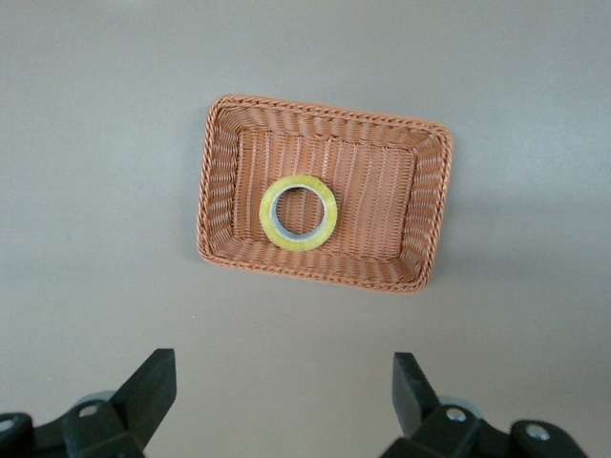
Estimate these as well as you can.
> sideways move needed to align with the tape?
left by 2.7 centimetres
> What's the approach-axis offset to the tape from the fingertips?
about 40.7 centimetres
